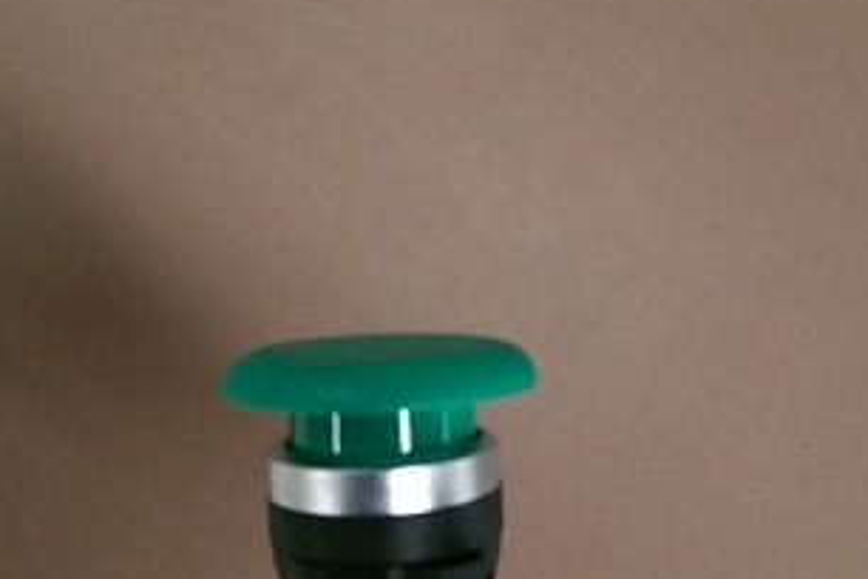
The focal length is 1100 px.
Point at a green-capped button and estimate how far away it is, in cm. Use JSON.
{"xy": [367, 398], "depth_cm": 11.9}
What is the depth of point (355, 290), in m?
0.381
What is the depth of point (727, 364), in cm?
40.4
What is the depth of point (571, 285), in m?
0.392
